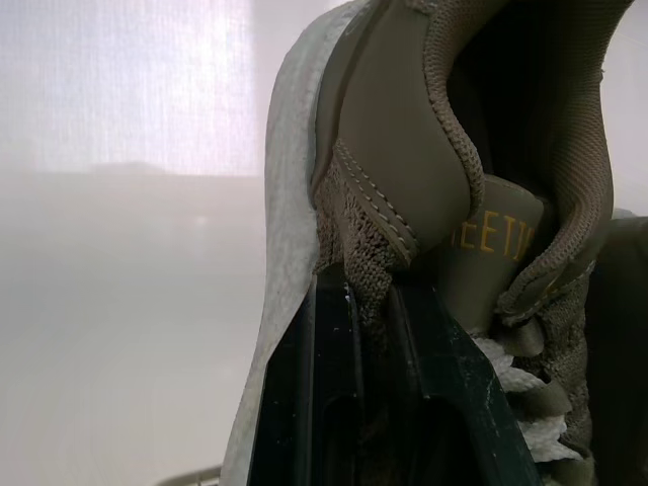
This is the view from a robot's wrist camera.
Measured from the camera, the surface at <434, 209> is three inches away.
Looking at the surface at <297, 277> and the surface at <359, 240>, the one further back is the surface at <297, 277>.
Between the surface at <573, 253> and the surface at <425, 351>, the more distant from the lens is the surface at <573, 253>.
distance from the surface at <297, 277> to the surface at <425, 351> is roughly two inches
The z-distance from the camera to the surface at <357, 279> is three inches.
